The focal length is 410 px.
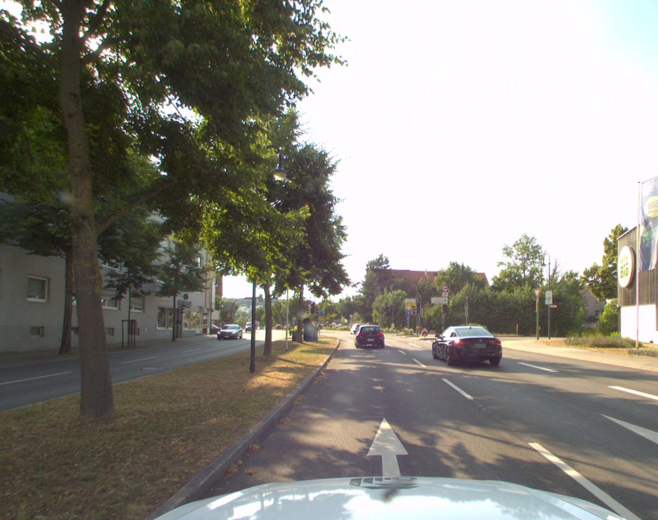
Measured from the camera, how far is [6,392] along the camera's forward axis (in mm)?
10308

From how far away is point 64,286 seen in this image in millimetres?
25338

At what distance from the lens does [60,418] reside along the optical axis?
6.34 m

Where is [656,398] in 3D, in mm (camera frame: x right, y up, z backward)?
(6431, -2638, -7087)

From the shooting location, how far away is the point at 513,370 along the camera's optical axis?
39.9 ft

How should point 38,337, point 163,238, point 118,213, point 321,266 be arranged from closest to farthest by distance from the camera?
1. point 118,213
2. point 163,238
3. point 321,266
4. point 38,337

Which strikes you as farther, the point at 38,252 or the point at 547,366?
the point at 38,252

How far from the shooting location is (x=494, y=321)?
5320cm

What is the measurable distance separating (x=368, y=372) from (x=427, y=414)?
6268 mm

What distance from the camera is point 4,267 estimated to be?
2127 cm

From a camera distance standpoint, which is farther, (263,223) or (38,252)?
(38,252)

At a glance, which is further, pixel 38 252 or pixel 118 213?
pixel 38 252

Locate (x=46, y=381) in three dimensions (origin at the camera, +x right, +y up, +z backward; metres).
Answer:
(-7.89, -3.46, -12.38)

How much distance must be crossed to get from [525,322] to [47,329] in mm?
49048

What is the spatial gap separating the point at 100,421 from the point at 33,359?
669 inches

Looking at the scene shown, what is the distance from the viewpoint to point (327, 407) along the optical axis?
292 inches

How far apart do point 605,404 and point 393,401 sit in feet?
12.7

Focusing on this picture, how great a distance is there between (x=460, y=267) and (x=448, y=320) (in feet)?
75.6

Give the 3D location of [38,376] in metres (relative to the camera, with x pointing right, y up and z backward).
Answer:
(-8.84, -3.63, -13.51)

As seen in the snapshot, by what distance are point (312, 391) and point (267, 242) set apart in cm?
343

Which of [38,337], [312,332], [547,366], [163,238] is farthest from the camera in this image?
[312,332]

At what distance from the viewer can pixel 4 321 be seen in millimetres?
20937

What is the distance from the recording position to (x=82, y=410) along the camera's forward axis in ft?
22.4
